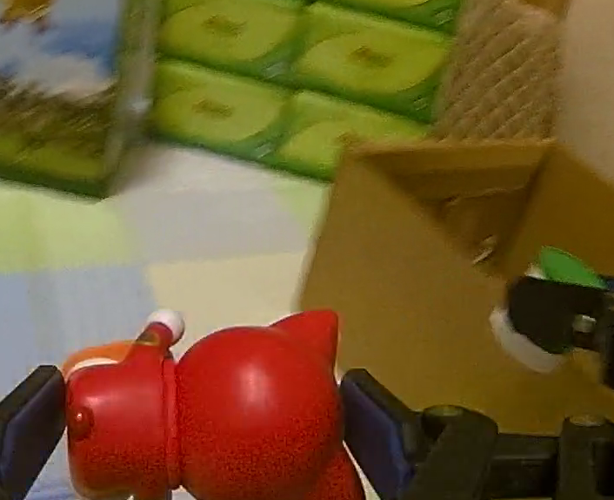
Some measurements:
Depth-wise, the surface at (242,187) exceeds the surface at (580,165) by 105 millimetres.
Relative to the camera, the surface at (116,9) sits at a depth of 408 millimetres.
In this image, the depth of the surface at (263,44) is roughly 543 millimetres.
Behind the surface at (276,308), at a greater camera distance, sits the surface at (294,184), by 156 millimetres.
The distance between the lens and the surface at (476,150) is 431 millimetres.
The estimated distance from the surface at (294,184) to the surface at (242,187) is 56 millimetres.
